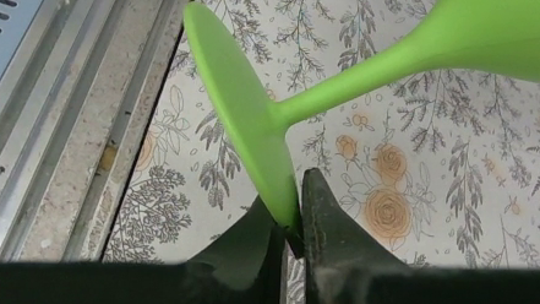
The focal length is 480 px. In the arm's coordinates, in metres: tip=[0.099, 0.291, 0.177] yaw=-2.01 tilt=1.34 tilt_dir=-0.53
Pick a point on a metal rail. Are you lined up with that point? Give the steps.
Metal rail: pixel (37, 27)
Spot straight below the gripper: (198, 263)
Offset right in the image ≈ -0.120 m
Offset up in the image ≈ 0.140 m
Image right, in the arm's axes = (cos(yaw), sin(yaw)) = (cos(-2.01), sin(-2.01)) = (-0.425, -0.905)
Image up, in the arm's axes = (-sin(yaw), cos(yaw)) = (0.905, -0.425)
Move = offset right × image right + offset up × image up = -0.120 × (-0.425, -0.905) + 0.140 × (0.905, -0.425) = (0.178, 0.049) m
Goal = tip + move = (0.099, 0.291) + (0.178, 0.049) = (0.277, 0.340) m
Distance to move = √(0.178² + 0.049²) = 0.185 m
Lined up (within 0.02 m)? 0.185 ≥ 0.02, so no
